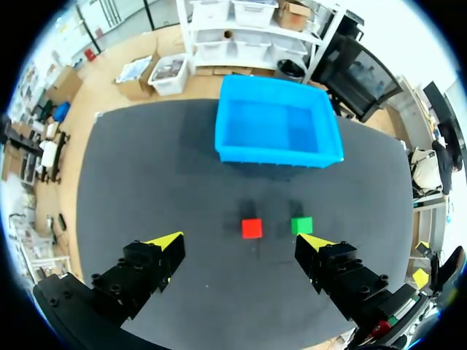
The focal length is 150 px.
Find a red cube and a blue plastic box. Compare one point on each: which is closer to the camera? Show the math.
Red cube: pixel (252, 226), depth ≈ 24.2 cm
Blue plastic box: pixel (273, 120), depth ≈ 31.6 cm
Compare the depths: 24.2 < 31.6
Closer to the camera: red cube
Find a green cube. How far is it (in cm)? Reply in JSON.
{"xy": [302, 225], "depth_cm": 24.7}
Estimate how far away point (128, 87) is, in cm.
92.8
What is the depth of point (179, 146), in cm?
28.8
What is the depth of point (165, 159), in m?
0.279
